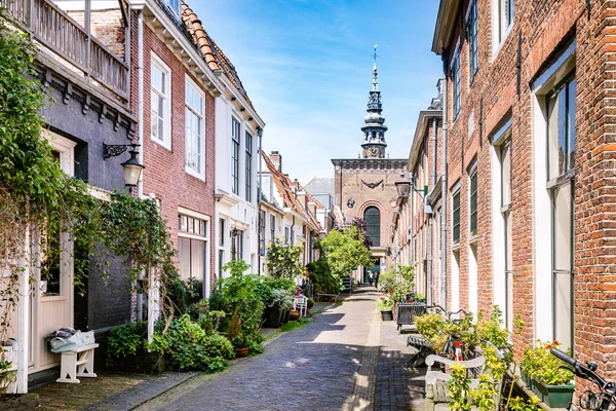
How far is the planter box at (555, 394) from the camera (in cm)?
511.7
